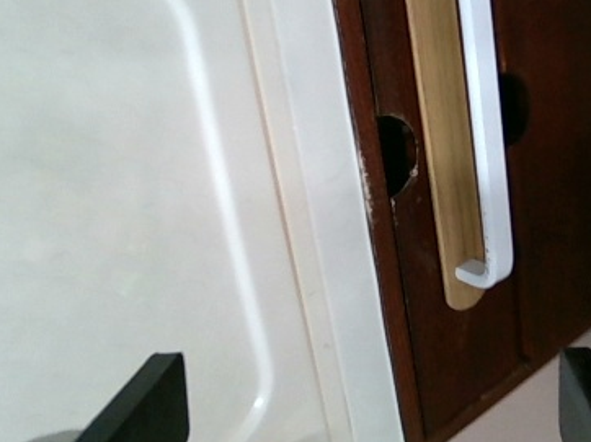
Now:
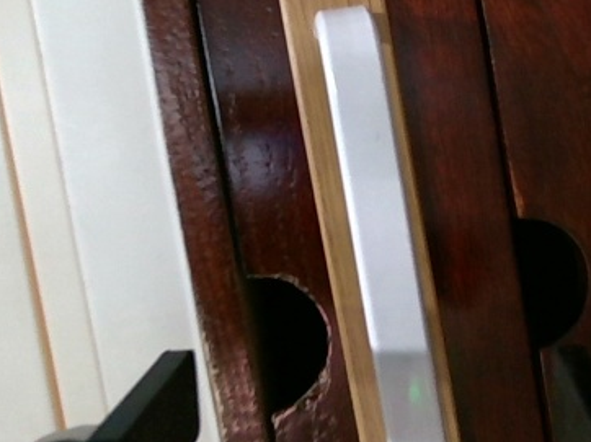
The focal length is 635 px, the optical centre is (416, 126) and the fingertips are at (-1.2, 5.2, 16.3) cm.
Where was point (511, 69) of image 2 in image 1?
out of view
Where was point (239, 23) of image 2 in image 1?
out of view
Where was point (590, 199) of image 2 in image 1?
[532, 62]
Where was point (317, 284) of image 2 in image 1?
[413, 119]
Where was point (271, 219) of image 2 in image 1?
[391, 78]
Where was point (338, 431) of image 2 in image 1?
[421, 203]
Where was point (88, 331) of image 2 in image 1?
[297, 157]
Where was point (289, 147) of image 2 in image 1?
[399, 33]
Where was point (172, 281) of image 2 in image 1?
[341, 121]
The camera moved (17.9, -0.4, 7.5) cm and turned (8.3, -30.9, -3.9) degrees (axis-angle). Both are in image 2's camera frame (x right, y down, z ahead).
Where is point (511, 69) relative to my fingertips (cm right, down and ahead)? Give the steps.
In image 1: out of view, so can't triangulate
Depth by eye ≈ 18.2 cm
Right of the camera = (x - centre x) × depth / focal length = (511 - 416) × 18.2 / 635 = 2.7 cm
Down from the camera = (y - centre y) × depth / focal length = (69 - 126) × 18.2 / 635 = -1.6 cm
From the fingertips = (right, down, depth) - fingertips = (2.7, -1.6, 18.2) - (-1.2, 5.2, 16.3) = (3.9, -6.8, 1.9) cm
Is that point where the fingertips would close? no
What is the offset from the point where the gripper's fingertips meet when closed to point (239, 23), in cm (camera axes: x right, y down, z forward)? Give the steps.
In image 1: out of view, so can't triangulate
Depth by eye ≈ 17.4 cm
Right of the camera = (x - centre x) × depth / focal length = (239 - 416) × 17.4 / 635 = -4.9 cm
Down from the camera = (y - centre y) × depth / focal length = (23 - 126) × 17.4 / 635 = -2.8 cm
From the fingertips = (right, down, depth) - fingertips = (-4.9, -2.8, 17.4) - (-1.2, 5.2, 16.3) = (-3.7, -8.0, 1.1) cm
Is that point where the fingertips would close? no
